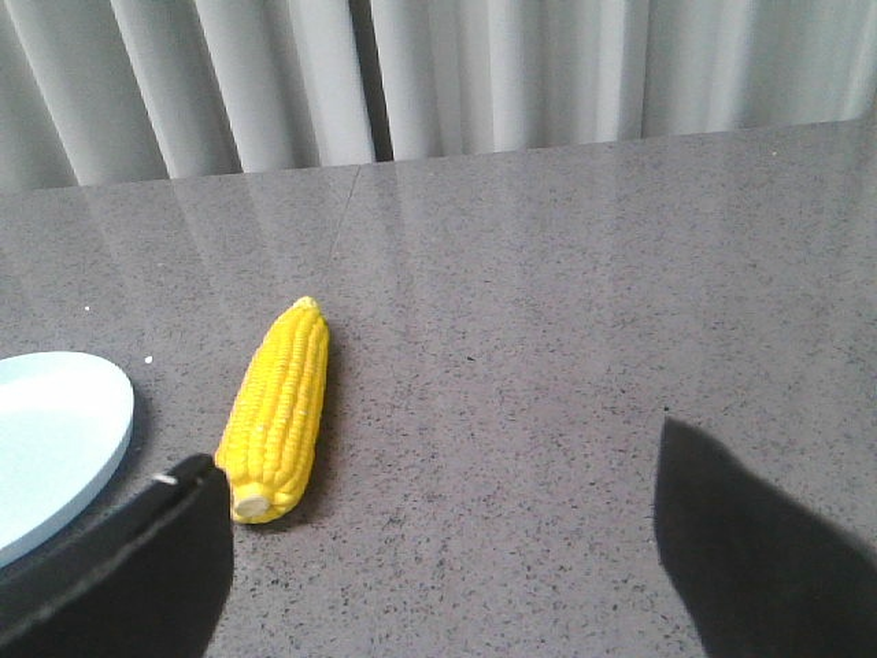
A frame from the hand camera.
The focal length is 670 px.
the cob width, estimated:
4.7 cm.
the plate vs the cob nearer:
The cob.
